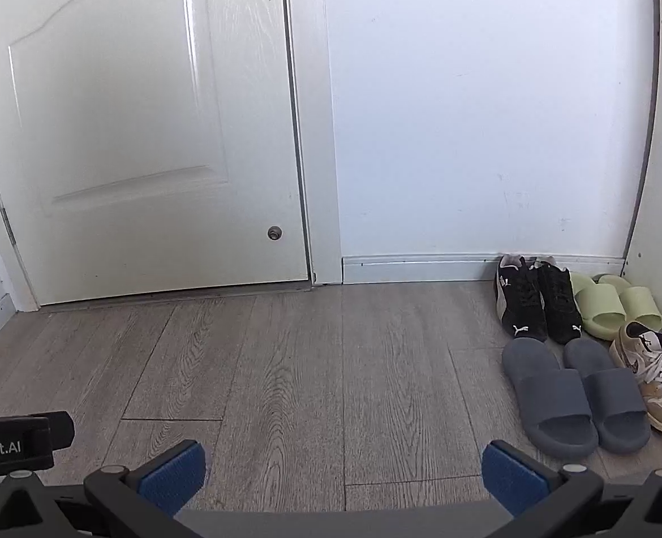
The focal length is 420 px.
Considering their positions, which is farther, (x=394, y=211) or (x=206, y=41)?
(x=394, y=211)

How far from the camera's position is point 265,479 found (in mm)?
546

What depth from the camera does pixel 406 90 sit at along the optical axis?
799 mm

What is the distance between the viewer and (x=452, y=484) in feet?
1.69

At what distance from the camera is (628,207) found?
884 mm

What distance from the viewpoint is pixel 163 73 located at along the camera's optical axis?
768 millimetres

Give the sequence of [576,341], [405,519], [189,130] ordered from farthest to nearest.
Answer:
[189,130]
[576,341]
[405,519]

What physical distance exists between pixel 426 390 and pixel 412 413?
0.06 metres

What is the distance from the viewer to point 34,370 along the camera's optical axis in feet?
2.57

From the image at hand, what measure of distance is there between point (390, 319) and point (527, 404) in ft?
1.13

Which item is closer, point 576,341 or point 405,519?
point 405,519

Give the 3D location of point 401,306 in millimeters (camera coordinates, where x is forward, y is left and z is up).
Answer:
(907, -152, -80)

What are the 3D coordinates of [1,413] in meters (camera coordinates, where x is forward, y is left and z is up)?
(0.661, 0.710, -0.267)

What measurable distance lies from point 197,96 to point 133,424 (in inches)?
25.42

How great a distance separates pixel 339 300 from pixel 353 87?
1.515 ft

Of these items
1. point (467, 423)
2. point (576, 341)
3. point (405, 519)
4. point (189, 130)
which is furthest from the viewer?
point (189, 130)

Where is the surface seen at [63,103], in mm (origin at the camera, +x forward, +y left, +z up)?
(778, 606, 408)

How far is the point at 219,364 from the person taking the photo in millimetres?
781

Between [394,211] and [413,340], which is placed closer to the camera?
[413,340]

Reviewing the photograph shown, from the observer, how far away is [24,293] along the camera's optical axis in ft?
3.28

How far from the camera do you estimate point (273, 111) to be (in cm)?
81.8

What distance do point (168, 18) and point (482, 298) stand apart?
915mm

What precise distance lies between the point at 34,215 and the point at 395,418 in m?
0.99
